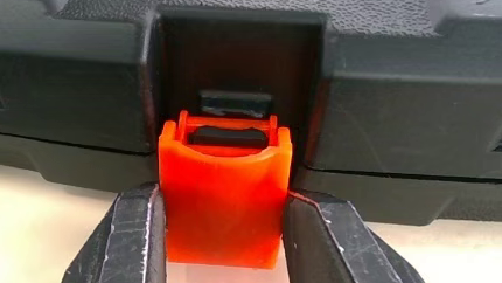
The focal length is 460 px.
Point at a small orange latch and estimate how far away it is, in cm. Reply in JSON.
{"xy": [223, 187], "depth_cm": 10.1}
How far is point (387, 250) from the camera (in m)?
0.07
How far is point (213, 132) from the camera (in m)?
0.10
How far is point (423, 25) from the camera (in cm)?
9.4
